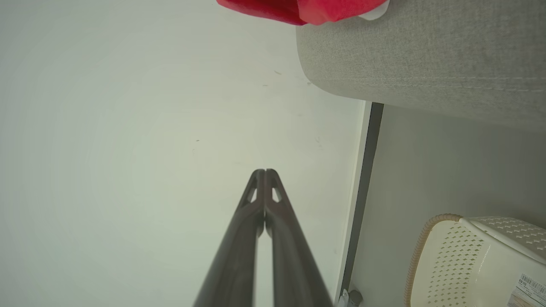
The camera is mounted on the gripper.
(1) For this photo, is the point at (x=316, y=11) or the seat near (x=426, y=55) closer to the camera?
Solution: The seat near (x=426, y=55) is nearer the lens.
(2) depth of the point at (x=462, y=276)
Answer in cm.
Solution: Roughly 42.4 cm.
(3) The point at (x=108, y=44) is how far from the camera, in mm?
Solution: Its depth is about 487 mm.
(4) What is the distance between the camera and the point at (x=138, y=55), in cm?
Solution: Depth: 51.0 cm.
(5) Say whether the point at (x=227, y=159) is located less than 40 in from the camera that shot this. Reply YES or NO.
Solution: YES.
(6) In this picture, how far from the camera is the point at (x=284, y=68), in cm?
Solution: About 57.2 cm.
